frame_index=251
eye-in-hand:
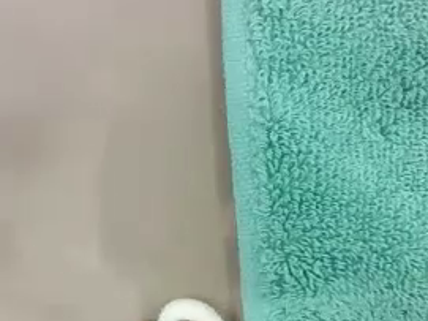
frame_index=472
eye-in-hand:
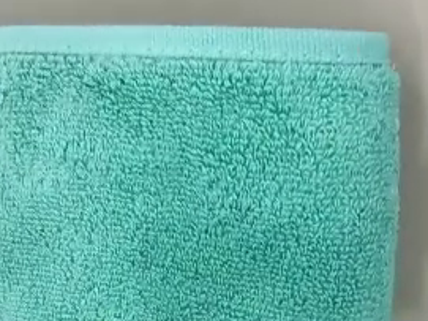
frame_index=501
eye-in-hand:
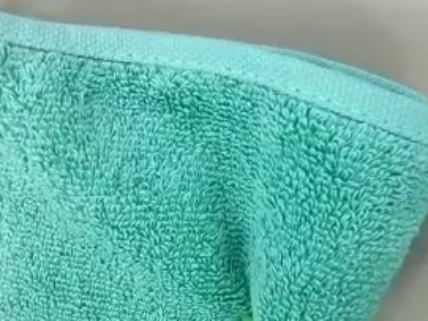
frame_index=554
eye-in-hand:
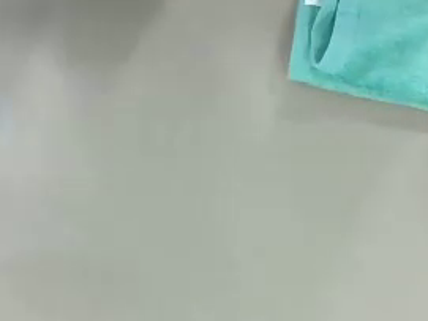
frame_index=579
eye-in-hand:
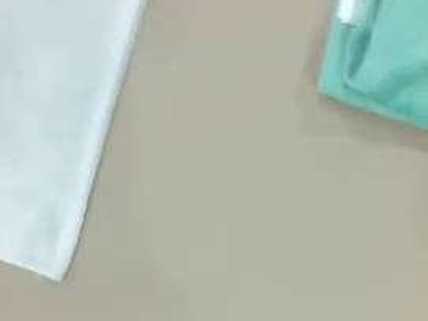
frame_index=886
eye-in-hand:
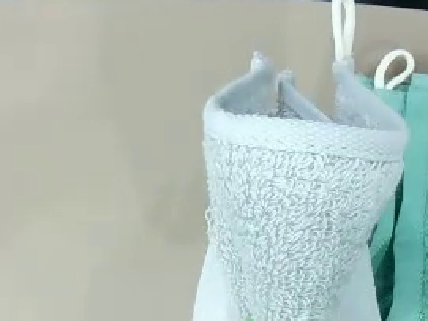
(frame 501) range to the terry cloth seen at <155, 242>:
13.7 centimetres
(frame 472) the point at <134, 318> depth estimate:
15.6 centimetres
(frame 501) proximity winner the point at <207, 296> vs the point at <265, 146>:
The point at <265, 146>
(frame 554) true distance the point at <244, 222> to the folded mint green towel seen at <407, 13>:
23.6 centimetres
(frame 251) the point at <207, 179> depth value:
13.5 centimetres
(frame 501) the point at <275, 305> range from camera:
11.9 centimetres
